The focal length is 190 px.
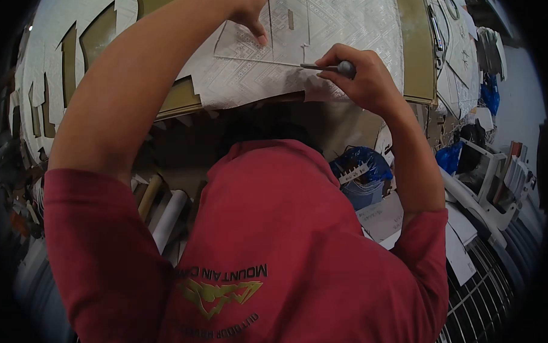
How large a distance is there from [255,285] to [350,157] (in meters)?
1.343

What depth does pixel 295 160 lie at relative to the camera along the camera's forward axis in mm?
321

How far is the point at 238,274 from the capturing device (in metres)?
0.144

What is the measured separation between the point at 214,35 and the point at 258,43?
0.267 ft

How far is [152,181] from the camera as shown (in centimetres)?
126.6

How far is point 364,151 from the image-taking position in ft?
4.273

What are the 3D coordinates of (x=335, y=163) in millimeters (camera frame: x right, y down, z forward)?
(474, -58, 1383)

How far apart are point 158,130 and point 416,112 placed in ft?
7.082

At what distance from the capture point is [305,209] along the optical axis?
0.241 meters

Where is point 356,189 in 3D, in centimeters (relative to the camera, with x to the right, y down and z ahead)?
(59.7, 13.6, 124.5)

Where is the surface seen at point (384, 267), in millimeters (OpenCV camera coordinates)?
(125, 109, 162)

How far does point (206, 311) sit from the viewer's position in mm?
112

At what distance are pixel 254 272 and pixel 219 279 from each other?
1.30 inches

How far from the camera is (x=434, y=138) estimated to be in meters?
1.375

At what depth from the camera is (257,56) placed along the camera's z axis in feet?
0.901

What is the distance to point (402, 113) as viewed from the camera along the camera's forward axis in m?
0.195

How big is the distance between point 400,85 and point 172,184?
1.584m
